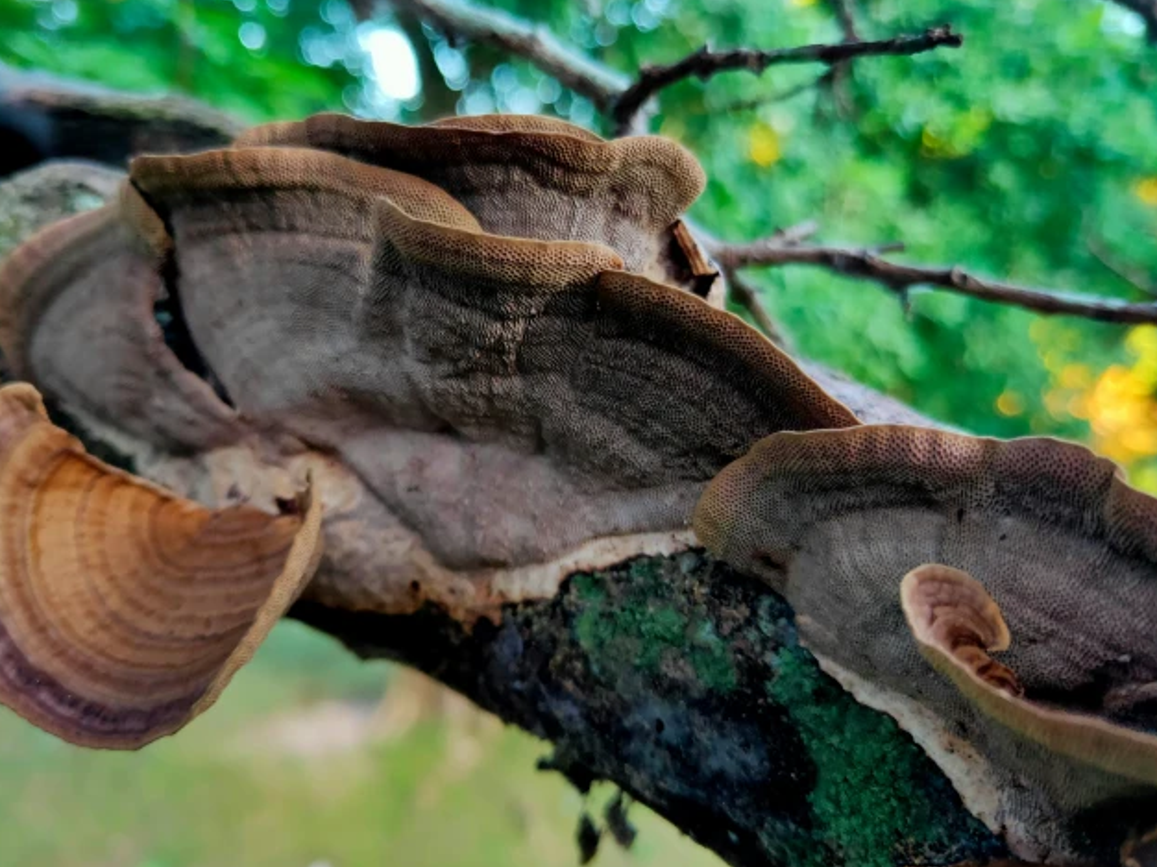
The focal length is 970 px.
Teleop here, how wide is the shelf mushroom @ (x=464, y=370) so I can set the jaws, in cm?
7.4 cm
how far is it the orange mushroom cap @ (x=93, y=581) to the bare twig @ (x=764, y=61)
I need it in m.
0.123 m
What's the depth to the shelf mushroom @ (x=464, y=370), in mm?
108 mm
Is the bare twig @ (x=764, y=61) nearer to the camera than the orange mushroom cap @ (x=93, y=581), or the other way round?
The orange mushroom cap
